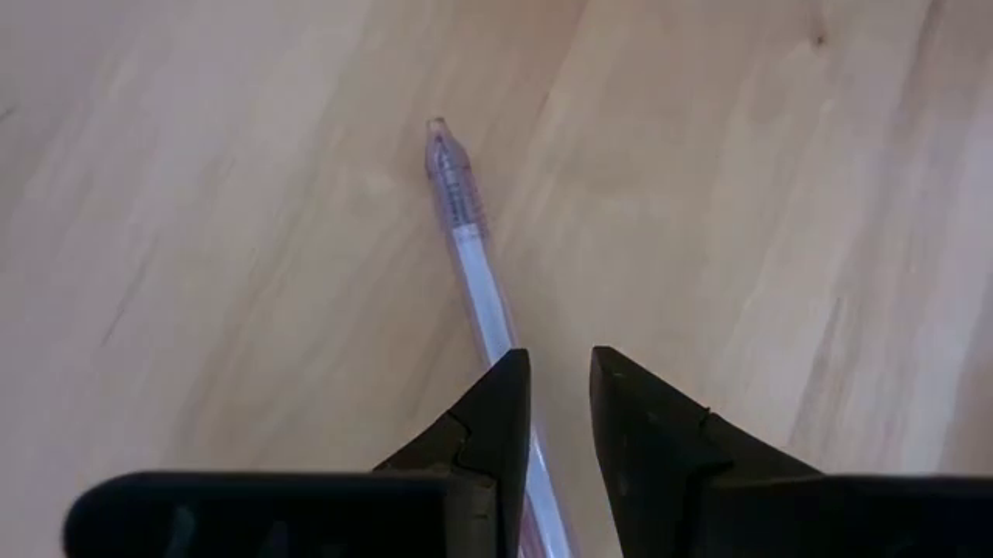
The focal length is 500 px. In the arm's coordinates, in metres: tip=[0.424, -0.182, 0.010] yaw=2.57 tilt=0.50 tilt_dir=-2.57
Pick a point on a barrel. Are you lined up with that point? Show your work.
Barrel: pixel (505, 334)
Going straight down, the gripper lands at: (536, 369)
Error right in the image ≈ -0.008 m
Error up in the image ≈ 0.009 m
Image right, in the arm's axes = (cos(yaw), sin(yaw)) = (cos(2.57), sin(2.57)) = (-0.841, 0.541)
Image up, in the arm's axes = (-sin(yaw), cos(yaw)) = (-0.541, -0.841)
Move = error right * image right + error up * image up = -0.008 * (-0.841, 0.541) + 0.009 * (-0.541, -0.841) = (0.002, -0.012) m
Goal = tip + move = (0.424, -0.182) + (0.002, -0.012) = (0.426, -0.194) m
Length of the move = sqrt(0.002^2 + (-0.012)^2) = 0.012 m
Lined up (within 0.02 m)? 0.012 < 0.02, so yes
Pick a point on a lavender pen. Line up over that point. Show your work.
Lavender pen: pixel (466, 233)
Going straight down, the gripper lands at: (536, 369)
Error right in the image ≈ -0.018 m
Error up in the image ≈ 0.031 m
Image right, in the arm's axes = (cos(yaw), sin(yaw)) = (cos(2.57), sin(2.57)) = (-0.841, 0.541)
Image up, in the arm's axes = (-sin(yaw), cos(yaw)) = (-0.541, -0.841)
Move = error right * image right + error up * image up = -0.018 * (-0.841, 0.541) + 0.031 * (-0.541, -0.841) = (-0.002, -0.036) m
Goal = tip + move = (0.424, -0.182) + (-0.002, -0.036) = (0.422, -0.218) m
Length of the move = sqrt((-0.002)^2 + (-0.036)^2) = 0.036 m
Lined up already (within 0.02 m)? 0.036 >= 0.02, so no
